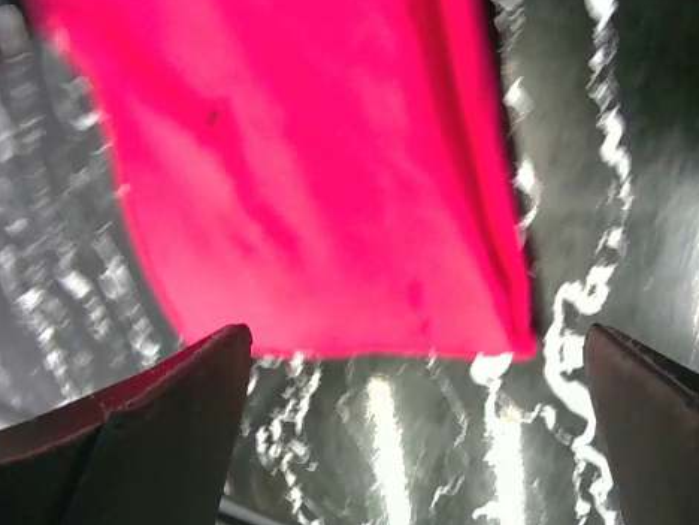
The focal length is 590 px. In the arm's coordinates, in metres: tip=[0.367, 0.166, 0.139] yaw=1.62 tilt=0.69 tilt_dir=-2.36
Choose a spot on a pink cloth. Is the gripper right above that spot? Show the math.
Pink cloth: pixel (286, 60)
Going straight down, the gripper lands at: (560, 213)
Offset right in the picture ≈ -0.110 m
Offset up in the picture ≈ 0.062 m
Picture right, in the arm's axes = (cos(yaw), sin(yaw)) = (cos(1.62), sin(1.62)) = (-0.049, 0.999)
Picture up, in the arm's axes = (-sin(yaw), cos(yaw)) = (-0.999, -0.049)
Move = offset right * picture right + offset up * picture up = -0.110 * (-0.049, 0.999) + 0.062 * (-0.999, -0.049) = (-0.057, -0.113) m
New position = tip + move = (0.367, 0.166) + (-0.057, -0.113) = (0.310, 0.053) m
Length of the move = sqrt((-0.057)^2 + (-0.113)^2) = 0.127 m
Lined up (within 0.02 m)? 0.127 >= 0.02, so no
